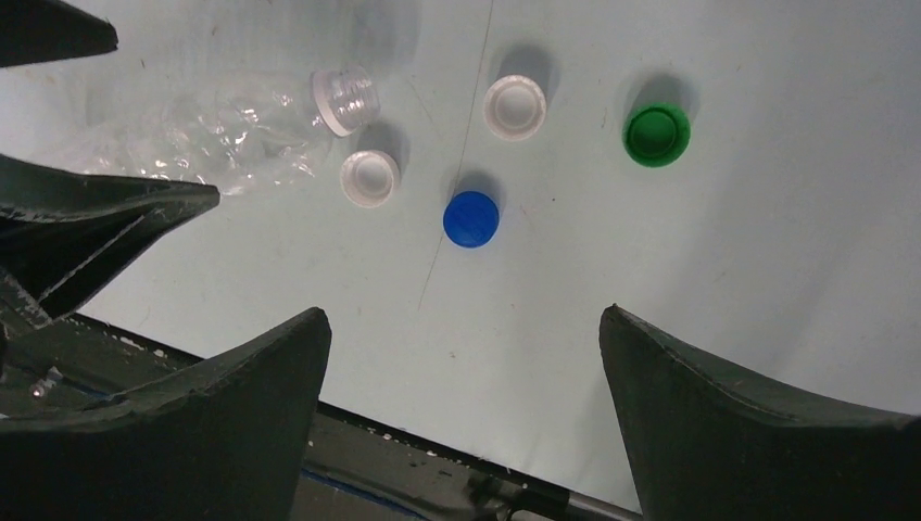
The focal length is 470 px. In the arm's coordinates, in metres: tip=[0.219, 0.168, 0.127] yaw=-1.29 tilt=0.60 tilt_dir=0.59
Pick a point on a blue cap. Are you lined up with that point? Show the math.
Blue cap: at (471, 212)
Spot straight below the gripper: (508, 227)
Offset right in the picture ≈ -0.019 m
Offset up in the picture ≈ 0.011 m
Picture right, in the arm's axes = (cos(yaw), sin(yaw)) = (cos(-1.29), sin(-1.29)) = (0.277, -0.961)
Picture up, in the arm's axes = (-sin(yaw), cos(yaw)) = (0.961, 0.277)
Move = offset right · picture right + offset up · picture up = -0.019 · (0.277, -0.961) + 0.011 · (0.961, 0.277) = (0.005, 0.021) m
Target = tip + move = (0.219, 0.168) + (0.005, 0.021) = (0.224, 0.189) m
Length of the move = √(0.005² + 0.021²) = 0.022 m
Lined up (within 0.02 m)? 0.022 ≥ 0.02, so no
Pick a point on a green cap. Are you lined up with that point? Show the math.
Green cap: at (657, 130)
Spot straight below the gripper: (508, 227)
Offset right in the picture ≈ 0.073 m
Offset up in the picture ≈ 0.053 m
Picture right, in the arm's axes = (cos(yaw), sin(yaw)) = (cos(-1.29), sin(-1.29)) = (0.277, -0.961)
Picture up, in the arm's axes = (-sin(yaw), cos(yaw)) = (0.961, 0.277)
Move = offset right · picture right + offset up · picture up = 0.073 · (0.277, -0.961) + 0.053 · (0.961, 0.277) = (0.071, -0.055) m
Target = tip + move = (0.219, 0.168) + (0.071, -0.055) = (0.290, 0.113) m
Length of the move = √(0.071² + (-0.055)²) = 0.090 m
Lined up (within 0.02 m)? 0.090 ≥ 0.02, so no
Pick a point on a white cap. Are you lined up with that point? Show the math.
White cap: at (516, 102)
Spot straight below the gripper: (508, 227)
Offset right in the picture ≈ 0.004 m
Offset up in the picture ≈ 0.067 m
Picture right, in the arm's axes = (cos(yaw), sin(yaw)) = (cos(-1.29), sin(-1.29)) = (0.277, -0.961)
Picture up, in the arm's axes = (-sin(yaw), cos(yaw)) = (0.961, 0.277)
Move = offset right · picture right + offset up · picture up = 0.004 · (0.277, -0.961) + 0.067 · (0.961, 0.277) = (0.065, 0.015) m
Target = tip + move = (0.219, 0.168) + (0.065, 0.015) = (0.284, 0.183) m
Length of the move = √(0.065² + 0.015²) = 0.067 m
Lined up (within 0.02 m)? 0.067 ≥ 0.02, so no
